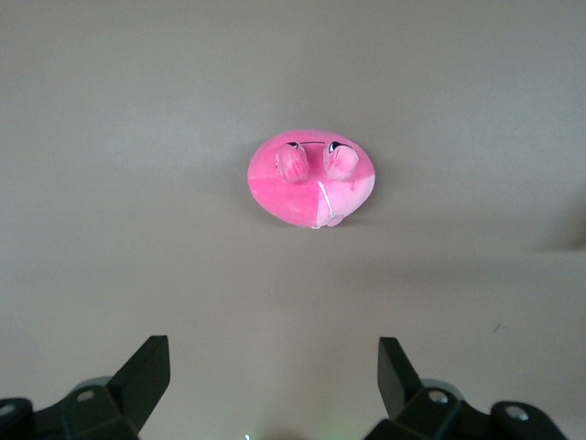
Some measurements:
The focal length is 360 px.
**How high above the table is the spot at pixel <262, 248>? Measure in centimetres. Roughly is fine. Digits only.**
0

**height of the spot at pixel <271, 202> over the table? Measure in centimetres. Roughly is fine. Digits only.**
10

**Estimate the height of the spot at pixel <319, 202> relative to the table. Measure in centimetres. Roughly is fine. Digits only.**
12

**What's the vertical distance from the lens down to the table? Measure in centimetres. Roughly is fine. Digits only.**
62

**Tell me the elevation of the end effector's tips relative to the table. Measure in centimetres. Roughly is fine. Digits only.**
47

